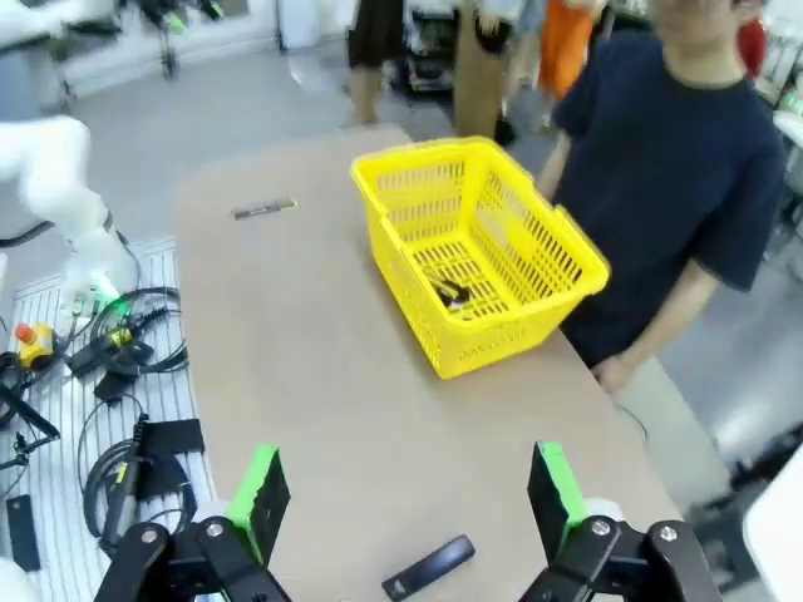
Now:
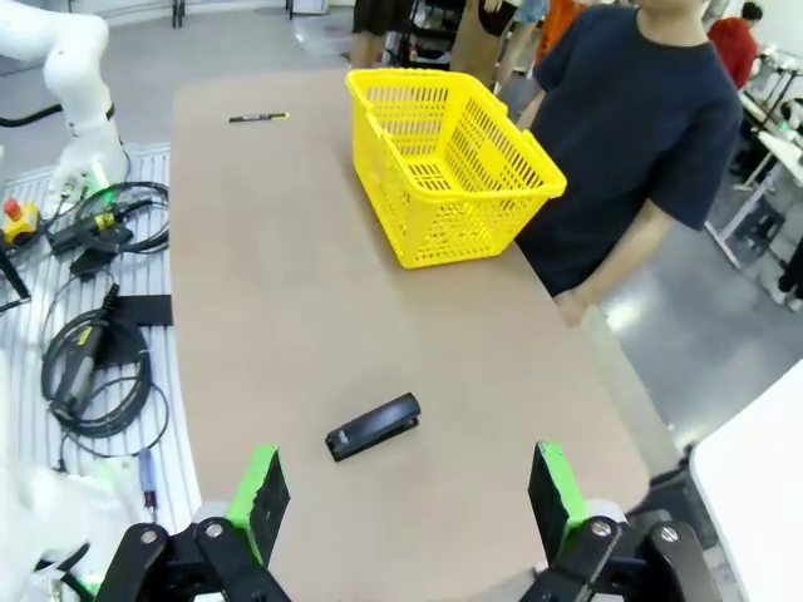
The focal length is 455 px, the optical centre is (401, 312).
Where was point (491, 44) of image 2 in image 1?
[493, 64]
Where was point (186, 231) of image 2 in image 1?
[207, 361]
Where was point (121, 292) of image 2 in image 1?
[150, 418]
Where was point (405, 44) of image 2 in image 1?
[403, 69]
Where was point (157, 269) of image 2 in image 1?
[183, 387]
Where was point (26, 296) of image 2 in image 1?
[54, 434]
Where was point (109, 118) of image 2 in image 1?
[108, 228]
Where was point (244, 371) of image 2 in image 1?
[291, 518]
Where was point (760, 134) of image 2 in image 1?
[775, 119]
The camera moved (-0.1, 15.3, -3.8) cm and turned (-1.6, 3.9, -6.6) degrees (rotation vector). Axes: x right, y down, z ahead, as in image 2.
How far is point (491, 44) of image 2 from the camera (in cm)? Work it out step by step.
Same point in image 1: (493, 64)
Lens distortion: too large to triangulate
Depth: about 192.5 cm
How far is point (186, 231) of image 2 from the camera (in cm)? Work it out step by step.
Same point in image 1: (207, 361)
Lens distortion: too large to triangulate
Depth: about 68.1 cm
